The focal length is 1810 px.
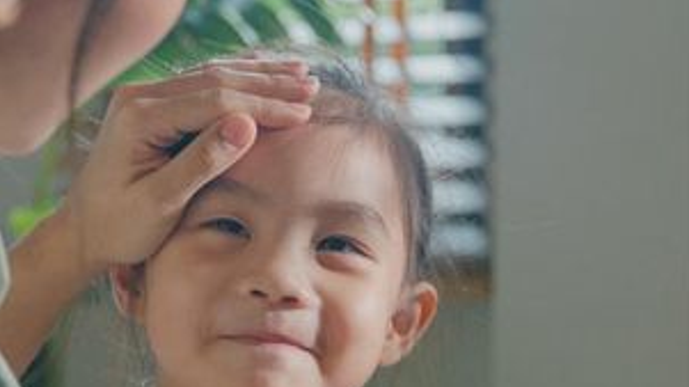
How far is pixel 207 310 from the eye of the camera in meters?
0.67

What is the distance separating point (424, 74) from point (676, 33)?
23 cm

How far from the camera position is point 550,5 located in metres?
1.70

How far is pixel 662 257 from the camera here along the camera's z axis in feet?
5.28

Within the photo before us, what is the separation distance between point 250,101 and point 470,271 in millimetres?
1053

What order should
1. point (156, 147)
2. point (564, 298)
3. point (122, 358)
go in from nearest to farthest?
point (156, 147) < point (122, 358) < point (564, 298)

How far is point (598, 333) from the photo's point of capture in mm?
1645

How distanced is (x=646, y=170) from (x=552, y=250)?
0.12 metres

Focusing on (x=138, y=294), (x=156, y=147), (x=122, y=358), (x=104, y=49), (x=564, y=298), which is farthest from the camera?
(x=564, y=298)

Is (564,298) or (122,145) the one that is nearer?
(122,145)

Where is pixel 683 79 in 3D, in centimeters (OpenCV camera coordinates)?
(29, -10, 160)

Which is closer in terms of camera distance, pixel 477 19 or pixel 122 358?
pixel 122 358

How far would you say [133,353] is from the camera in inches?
33.2

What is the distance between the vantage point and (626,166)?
1.63 meters

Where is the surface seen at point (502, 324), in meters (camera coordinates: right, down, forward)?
(0.15, 0.12, 1.70)

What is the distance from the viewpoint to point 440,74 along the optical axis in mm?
1766

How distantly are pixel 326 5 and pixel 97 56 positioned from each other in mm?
1022

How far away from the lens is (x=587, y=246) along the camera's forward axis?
5.42ft

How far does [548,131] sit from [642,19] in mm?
136

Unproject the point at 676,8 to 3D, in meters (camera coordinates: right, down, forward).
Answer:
(0.29, -0.16, 1.60)

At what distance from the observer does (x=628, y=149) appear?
1633 millimetres

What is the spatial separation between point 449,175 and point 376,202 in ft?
0.48

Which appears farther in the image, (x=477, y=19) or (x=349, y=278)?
(x=477, y=19)
